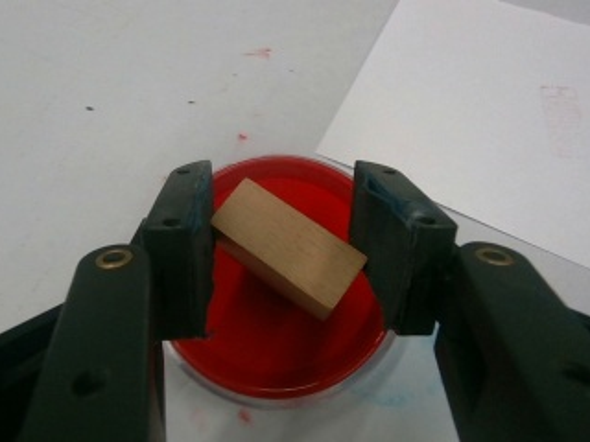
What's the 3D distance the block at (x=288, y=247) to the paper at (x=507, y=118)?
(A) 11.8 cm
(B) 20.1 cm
A
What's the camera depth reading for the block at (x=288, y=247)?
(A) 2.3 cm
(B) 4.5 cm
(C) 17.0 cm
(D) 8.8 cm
D
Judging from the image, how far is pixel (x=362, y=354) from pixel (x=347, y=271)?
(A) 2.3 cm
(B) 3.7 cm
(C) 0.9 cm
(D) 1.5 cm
B
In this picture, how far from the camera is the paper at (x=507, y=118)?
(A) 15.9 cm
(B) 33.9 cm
A
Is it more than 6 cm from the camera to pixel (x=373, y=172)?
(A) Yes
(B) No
A
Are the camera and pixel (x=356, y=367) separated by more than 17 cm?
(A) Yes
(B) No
B
